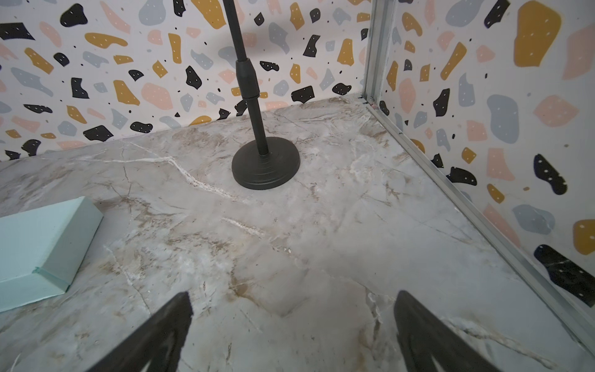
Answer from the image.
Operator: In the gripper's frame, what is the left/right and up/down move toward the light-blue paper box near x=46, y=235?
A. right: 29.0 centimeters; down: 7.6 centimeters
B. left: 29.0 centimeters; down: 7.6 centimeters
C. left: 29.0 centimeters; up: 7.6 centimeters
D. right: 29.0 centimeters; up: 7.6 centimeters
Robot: B. left: 29.0 centimeters; down: 7.6 centimeters
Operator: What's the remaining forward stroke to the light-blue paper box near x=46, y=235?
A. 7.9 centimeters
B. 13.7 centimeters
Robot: B. 13.7 centimeters
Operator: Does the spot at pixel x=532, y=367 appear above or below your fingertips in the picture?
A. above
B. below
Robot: B. below
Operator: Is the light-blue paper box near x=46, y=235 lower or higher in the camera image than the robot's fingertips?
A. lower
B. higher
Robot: B. higher
